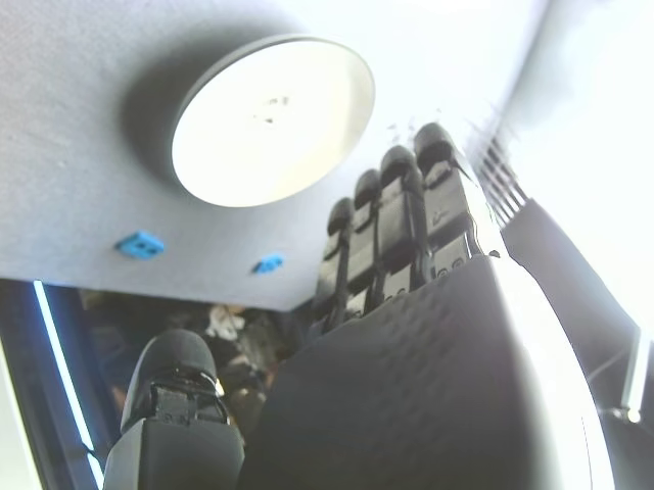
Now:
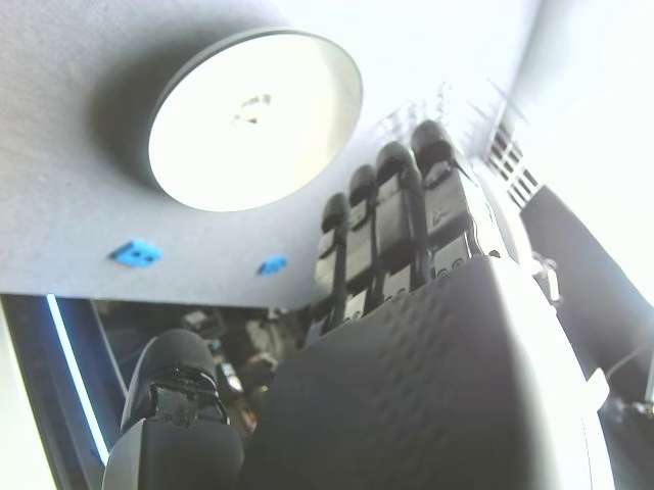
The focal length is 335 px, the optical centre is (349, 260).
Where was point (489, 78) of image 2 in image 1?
[488, 93]
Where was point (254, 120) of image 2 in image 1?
[271, 121]
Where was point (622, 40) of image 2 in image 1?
[613, 66]
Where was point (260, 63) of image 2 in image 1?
[283, 66]
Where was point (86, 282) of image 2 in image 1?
[87, 271]
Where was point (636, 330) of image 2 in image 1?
[613, 339]
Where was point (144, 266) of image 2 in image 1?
[146, 258]
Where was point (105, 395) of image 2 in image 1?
[92, 389]
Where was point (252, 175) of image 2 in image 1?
[262, 173]
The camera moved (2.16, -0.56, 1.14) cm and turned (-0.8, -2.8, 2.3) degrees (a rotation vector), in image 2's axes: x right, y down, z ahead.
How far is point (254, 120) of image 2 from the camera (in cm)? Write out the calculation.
Match in image 1: (271, 121)
Lens distortion: small
Corrected for the turn = (271, 121) rotated by (0.8, 2.8, -2.3) degrees = (282, 120)
Shift in x = 282 − 254 = 28 px
Pixels from centre = 282 − 349 = -67 px
Depth = (focal length × move right − pixels from centre × move ahead) ÷ shift = (335 × 2.16 − (-67) × 1.14) ÷ 28 = (723.6 − (-76.38)) ÷ 28 = 799.98 ÷ 28 = 28.6 cm
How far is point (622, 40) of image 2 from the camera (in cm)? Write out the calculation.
Match in image 1: (613, 66)
Lens distortion: too large to triangulate
Depth by eye ≈ 35.0 cm
